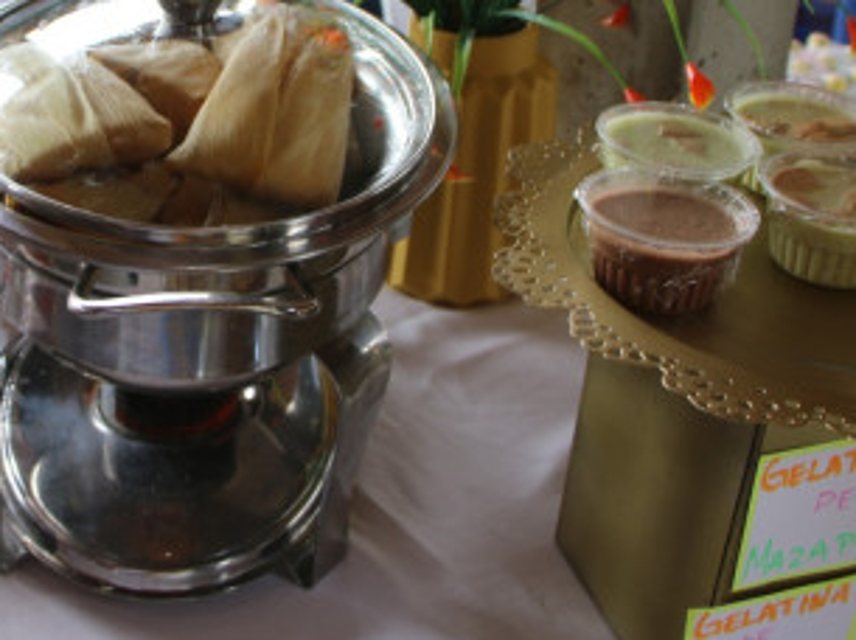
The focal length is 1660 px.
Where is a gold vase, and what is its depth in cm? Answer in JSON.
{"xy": [478, 167], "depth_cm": 110.5}
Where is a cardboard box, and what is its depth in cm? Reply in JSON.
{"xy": [700, 515], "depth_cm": 79.5}
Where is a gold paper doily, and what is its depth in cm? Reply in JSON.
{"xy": [832, 341], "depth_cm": 81.4}
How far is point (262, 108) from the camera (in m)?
0.865
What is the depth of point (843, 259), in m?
0.853
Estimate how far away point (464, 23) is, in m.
1.090
